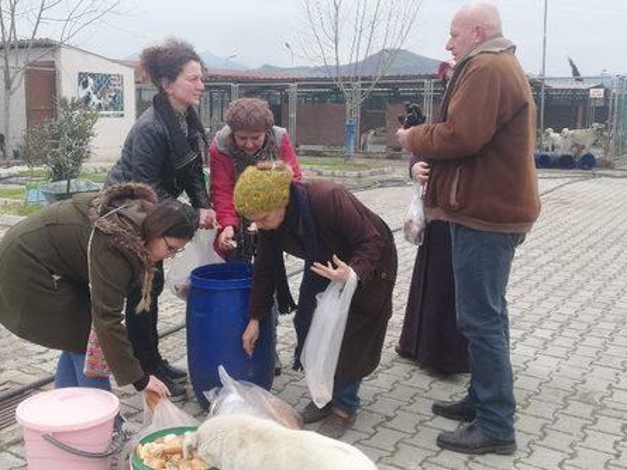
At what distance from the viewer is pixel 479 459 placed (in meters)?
3.32

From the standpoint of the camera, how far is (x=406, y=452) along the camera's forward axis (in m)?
3.38

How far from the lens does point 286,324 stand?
5338 millimetres

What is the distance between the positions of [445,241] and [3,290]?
2241mm

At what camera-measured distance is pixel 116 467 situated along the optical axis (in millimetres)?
2963

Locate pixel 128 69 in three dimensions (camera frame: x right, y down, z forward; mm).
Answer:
(-4392, -3941, 17781)

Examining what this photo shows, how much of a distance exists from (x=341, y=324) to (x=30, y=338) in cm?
129

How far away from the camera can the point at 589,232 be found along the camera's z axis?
30.6ft

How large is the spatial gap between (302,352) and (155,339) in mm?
958

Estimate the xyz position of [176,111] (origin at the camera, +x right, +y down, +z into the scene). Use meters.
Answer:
(-0.70, -0.63, 3.83)

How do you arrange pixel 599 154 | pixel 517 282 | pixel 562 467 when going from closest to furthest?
pixel 562 467, pixel 517 282, pixel 599 154

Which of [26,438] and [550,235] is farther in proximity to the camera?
[550,235]

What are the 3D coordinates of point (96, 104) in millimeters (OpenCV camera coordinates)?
(-4918, -2955, 16943)

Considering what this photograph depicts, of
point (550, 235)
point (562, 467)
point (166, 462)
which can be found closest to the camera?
point (166, 462)

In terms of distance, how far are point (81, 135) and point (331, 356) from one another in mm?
7121

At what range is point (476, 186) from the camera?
3099 mm

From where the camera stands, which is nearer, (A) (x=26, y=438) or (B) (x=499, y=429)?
(A) (x=26, y=438)

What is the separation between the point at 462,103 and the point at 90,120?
7717mm

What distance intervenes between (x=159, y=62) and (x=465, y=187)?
1668mm

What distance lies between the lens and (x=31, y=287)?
2.96 m

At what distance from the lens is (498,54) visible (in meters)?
2.98

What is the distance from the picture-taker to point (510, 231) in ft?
10.1

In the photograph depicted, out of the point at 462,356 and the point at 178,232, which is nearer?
the point at 178,232
